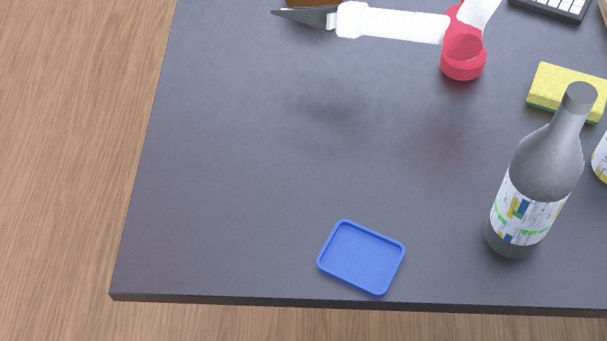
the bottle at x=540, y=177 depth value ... 0.705 meters
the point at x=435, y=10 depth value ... 1.129 meters
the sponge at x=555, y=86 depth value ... 0.984 meters
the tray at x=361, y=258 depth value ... 0.868 meters
